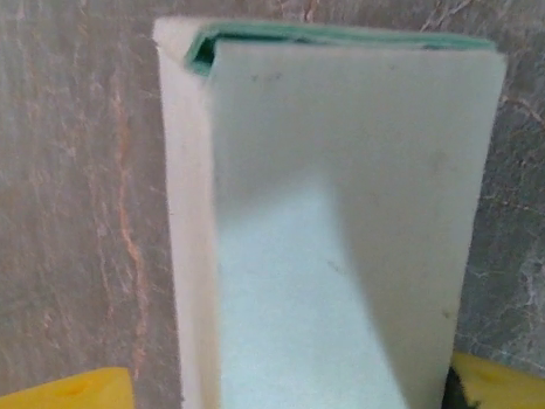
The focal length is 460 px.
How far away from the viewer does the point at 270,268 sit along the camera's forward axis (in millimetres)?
63

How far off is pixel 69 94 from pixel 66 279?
0.137 m

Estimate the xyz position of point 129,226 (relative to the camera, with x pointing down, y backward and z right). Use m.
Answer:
(0.012, -0.245, -0.076)

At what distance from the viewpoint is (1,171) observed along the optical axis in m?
0.336

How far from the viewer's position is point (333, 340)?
2.74 inches

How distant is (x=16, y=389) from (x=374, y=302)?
0.536 meters

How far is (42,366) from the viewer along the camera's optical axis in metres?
0.405

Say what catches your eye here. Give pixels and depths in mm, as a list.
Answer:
- paper box [324, 276]: 65 mm

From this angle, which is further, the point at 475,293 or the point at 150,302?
the point at 150,302

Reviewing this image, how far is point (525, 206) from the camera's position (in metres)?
0.120

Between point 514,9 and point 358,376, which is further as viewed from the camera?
point 514,9

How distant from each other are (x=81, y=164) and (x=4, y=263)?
0.194 m

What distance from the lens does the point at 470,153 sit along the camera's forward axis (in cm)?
6.4

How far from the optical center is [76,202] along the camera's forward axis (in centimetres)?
27.6

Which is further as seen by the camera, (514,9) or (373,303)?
(514,9)

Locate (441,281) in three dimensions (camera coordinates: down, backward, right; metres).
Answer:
(0.012, -0.071, 0.026)

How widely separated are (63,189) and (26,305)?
0.162 meters

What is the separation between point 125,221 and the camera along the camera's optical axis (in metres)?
0.246
